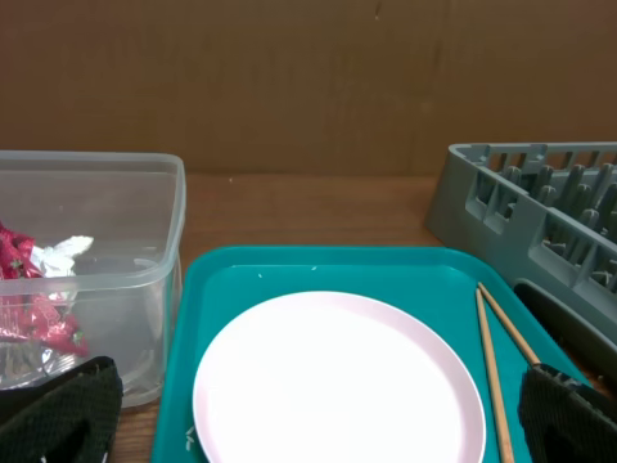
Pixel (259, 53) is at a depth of 0.532m.
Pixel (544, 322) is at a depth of 0.376m.
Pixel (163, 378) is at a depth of 0.279m.
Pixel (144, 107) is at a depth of 0.544m.
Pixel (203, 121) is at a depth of 0.566m.
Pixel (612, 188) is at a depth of 0.525m.
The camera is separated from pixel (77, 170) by 0.353m.
